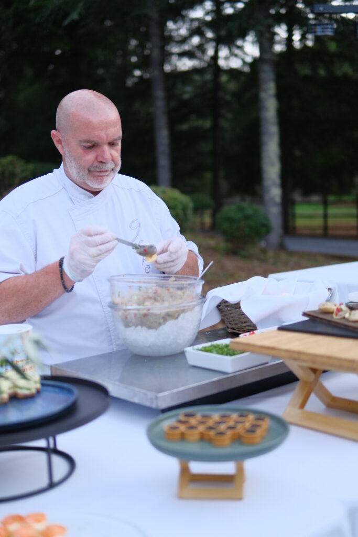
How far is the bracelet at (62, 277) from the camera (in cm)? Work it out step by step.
Endpoints: (58, 260), (70, 292)
Real size ~ 7.3 cm
Apparent size = sqrt((70 - 58)**2 + (292 - 260)**2) = 34 px
Focal length ~ 670 px
Depth = focal length * real size / apparent size = 670 * 7.3 / 34 = 143.9 cm
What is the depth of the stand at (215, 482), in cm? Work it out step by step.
Endpoints: (178, 480), (244, 480)
Real size ~ 9.7 cm
Apparent size = 244 - 178 = 66 px
Depth = focal length * real size / apparent size = 670 * 9.7 / 66 = 98.5 cm
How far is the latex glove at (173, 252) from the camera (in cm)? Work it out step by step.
Endpoints: (174, 238), (174, 274)
Real size ~ 8.2 cm
Apparent size = 274 - 238 = 36 px
Depth = focal length * real size / apparent size = 670 * 8.2 / 36 = 152.6 cm
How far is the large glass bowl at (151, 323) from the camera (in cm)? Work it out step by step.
Endpoints: (116, 330), (200, 324)
Real size ~ 19.3 cm
Apparent size = sqrt((200 - 116)**2 + (330 - 324)**2) = 84 px
Depth = focal length * real size / apparent size = 670 * 19.3 / 84 = 153.9 cm
